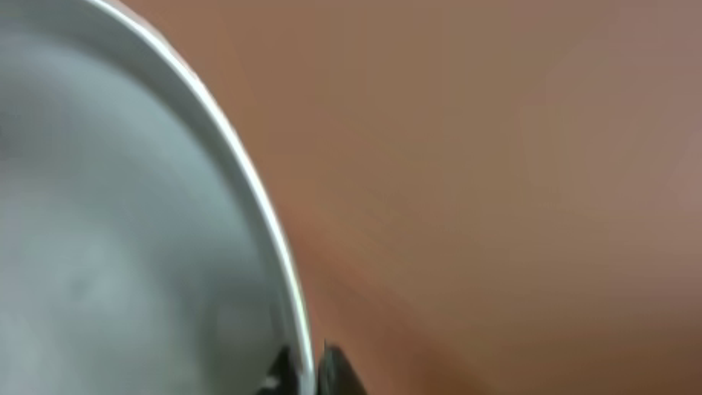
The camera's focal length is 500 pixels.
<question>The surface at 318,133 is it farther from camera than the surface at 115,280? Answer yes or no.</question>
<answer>Yes</answer>
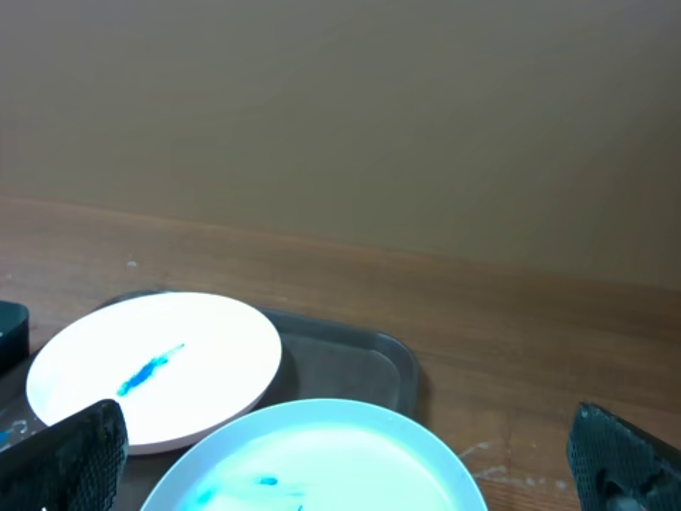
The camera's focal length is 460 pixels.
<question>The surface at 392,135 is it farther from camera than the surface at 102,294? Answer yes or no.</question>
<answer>Yes</answer>
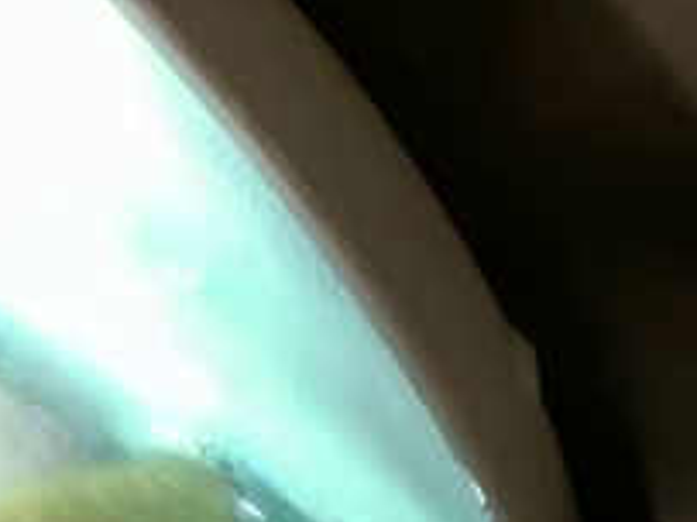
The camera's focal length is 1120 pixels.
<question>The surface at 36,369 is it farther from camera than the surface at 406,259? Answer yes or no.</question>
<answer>Yes</answer>
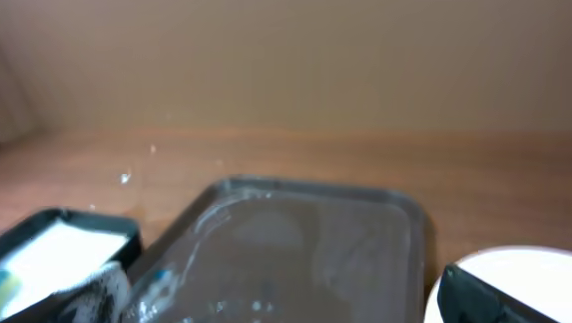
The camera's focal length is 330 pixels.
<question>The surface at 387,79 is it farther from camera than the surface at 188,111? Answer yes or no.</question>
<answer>No</answer>
